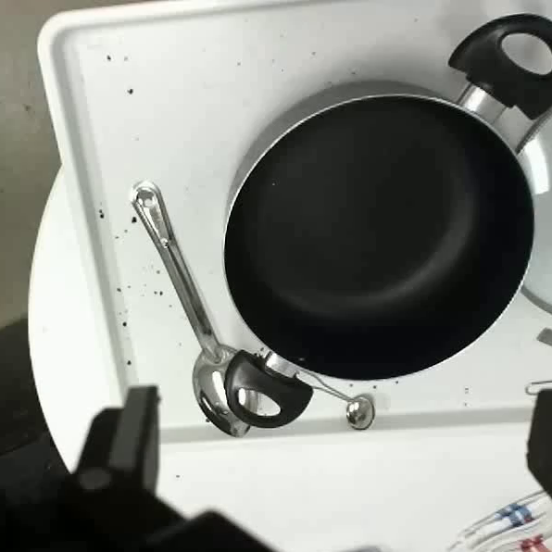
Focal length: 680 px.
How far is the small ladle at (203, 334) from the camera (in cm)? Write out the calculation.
Real size ≈ 28.2 cm
Edges: (154, 184), (237, 436)
Size in the image = √((237 - 154)² + (436 - 184)²) = 265 px
Depth = focal length × real size / size in the image = 680 × 28.2 / 265 = 72.4 cm
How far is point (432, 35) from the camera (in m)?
0.567
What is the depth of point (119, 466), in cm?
12.2
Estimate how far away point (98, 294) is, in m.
0.694
